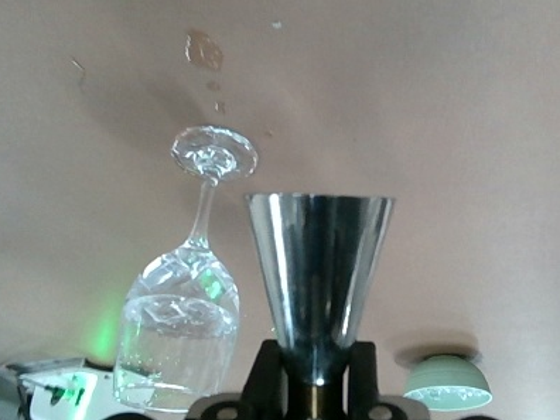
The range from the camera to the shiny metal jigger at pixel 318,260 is 12.7 centimetres.
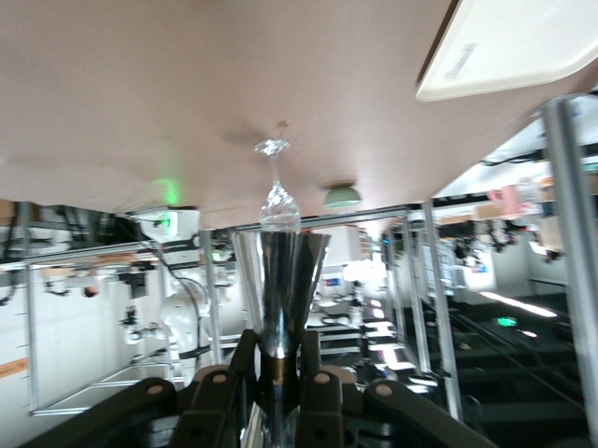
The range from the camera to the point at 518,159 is 109.5 centimetres.
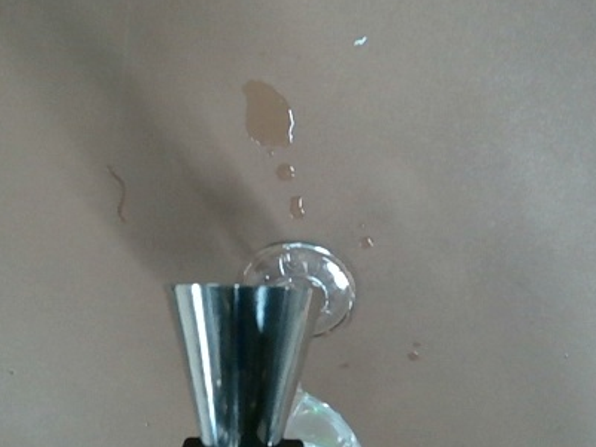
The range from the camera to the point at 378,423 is 39.5 centimetres.
